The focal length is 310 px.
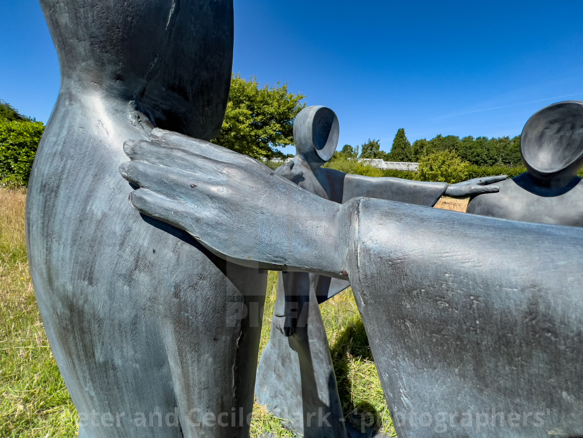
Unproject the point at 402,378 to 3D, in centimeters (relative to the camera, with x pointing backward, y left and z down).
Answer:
(-51, -18, 26)

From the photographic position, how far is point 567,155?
2014mm

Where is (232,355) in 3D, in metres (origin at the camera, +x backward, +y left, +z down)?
(-0.75, 0.14, 0.33)

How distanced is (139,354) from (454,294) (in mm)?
678

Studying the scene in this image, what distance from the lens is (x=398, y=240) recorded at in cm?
50

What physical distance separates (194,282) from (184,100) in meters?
0.48

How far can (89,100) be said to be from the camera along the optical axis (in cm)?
77

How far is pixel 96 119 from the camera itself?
29.9 inches

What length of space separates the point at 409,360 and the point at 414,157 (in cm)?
4232

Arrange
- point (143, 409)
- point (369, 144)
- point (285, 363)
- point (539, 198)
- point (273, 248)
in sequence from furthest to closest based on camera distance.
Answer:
point (369, 144)
point (285, 363)
point (539, 198)
point (143, 409)
point (273, 248)

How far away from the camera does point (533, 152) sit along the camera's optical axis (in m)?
2.16

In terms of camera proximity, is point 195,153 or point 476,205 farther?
point 476,205

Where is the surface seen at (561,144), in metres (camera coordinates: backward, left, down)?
(-2.03, -1.75, -0.48)

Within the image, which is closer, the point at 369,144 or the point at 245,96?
the point at 245,96

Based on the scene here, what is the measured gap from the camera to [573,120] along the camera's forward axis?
1.92 m

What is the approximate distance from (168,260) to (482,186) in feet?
6.16

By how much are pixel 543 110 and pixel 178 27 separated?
89.9 inches

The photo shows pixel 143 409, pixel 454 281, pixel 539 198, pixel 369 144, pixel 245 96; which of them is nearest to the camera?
pixel 454 281

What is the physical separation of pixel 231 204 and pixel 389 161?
40336 millimetres

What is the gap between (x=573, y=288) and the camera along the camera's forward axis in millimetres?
393

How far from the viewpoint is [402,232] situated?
0.50m

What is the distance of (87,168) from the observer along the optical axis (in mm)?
731

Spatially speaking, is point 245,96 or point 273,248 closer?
point 273,248
